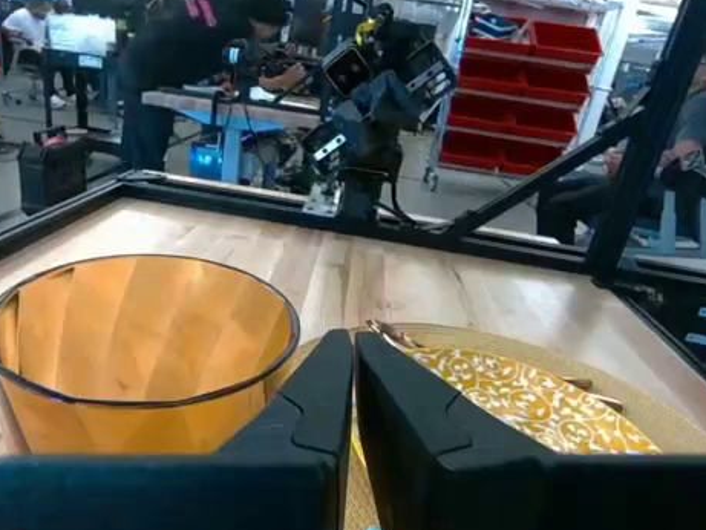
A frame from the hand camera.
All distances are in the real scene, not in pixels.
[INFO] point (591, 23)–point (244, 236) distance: 452.8 cm
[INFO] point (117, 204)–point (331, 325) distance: 42.9 cm
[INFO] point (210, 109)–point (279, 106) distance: 37.3 cm
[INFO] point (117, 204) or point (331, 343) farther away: Point (117, 204)
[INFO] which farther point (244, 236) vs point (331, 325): Point (244, 236)
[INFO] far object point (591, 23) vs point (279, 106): Point (591, 23)
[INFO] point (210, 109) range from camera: 248.5 cm
